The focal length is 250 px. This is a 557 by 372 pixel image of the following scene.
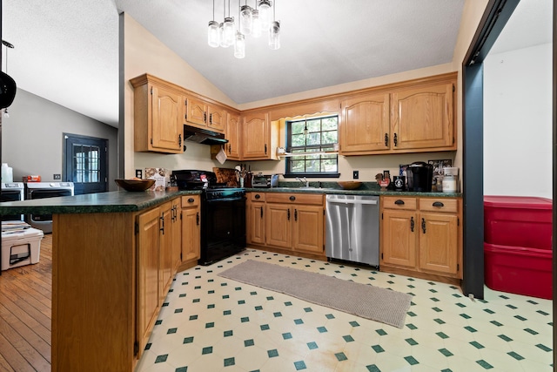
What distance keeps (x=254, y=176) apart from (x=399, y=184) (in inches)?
83.3

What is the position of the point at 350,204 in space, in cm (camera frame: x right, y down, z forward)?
(84, 21, 294)

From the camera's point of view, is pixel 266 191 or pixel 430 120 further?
pixel 266 191

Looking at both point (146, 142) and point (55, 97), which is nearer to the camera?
point (146, 142)

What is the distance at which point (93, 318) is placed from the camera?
1252 mm

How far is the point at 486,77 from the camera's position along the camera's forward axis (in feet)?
8.98

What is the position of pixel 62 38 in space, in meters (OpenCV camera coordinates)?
(-2.82, -1.92, 3.26)

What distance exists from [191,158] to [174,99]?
930mm

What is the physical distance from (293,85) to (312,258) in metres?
2.54

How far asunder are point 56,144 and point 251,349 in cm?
631

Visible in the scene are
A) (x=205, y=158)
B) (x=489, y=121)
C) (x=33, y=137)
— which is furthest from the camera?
(x=33, y=137)

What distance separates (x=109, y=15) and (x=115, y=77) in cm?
150

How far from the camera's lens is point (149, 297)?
1.54 metres

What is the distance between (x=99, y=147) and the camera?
630 centimetres

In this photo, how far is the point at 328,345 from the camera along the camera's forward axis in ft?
5.15

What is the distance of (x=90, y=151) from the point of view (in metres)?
6.11

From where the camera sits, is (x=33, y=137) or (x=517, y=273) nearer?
(x=517, y=273)

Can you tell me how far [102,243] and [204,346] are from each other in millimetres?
887

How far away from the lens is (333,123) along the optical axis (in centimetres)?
395

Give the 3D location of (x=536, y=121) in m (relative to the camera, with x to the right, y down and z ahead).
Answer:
(2.62, -0.65, 2.54)

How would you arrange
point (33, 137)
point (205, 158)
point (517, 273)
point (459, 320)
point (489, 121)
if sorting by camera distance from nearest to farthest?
1. point (459, 320)
2. point (517, 273)
3. point (489, 121)
4. point (205, 158)
5. point (33, 137)

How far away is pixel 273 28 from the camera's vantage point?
85.3 inches

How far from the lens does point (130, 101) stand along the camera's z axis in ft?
9.71
